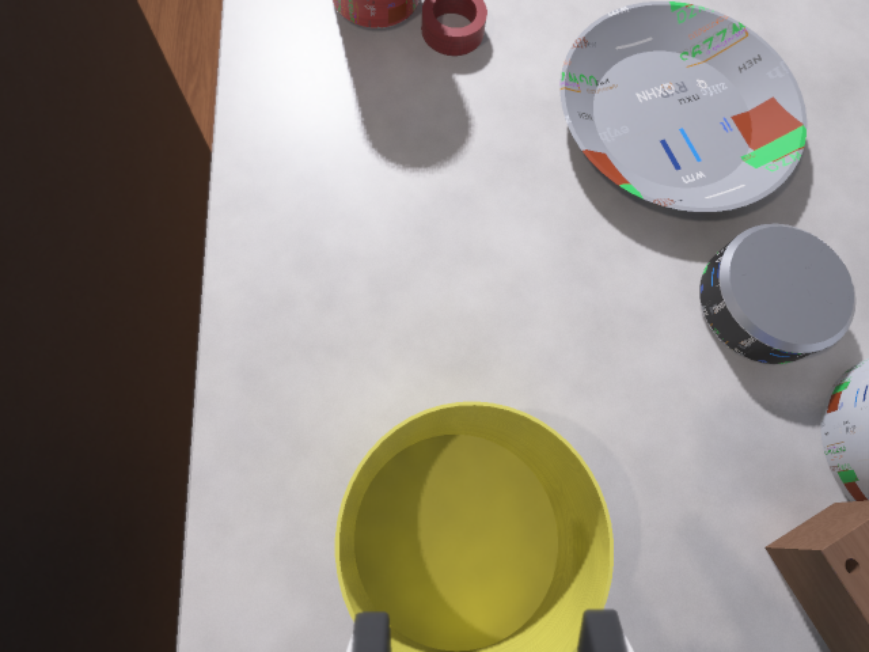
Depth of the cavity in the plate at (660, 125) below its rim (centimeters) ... 2
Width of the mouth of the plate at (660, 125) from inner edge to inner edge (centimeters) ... 17
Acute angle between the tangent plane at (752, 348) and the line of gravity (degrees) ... 0
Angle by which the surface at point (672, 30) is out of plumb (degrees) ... 55
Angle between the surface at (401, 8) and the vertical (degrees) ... 0
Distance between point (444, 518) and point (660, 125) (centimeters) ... 31
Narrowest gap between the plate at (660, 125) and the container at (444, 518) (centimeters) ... 18
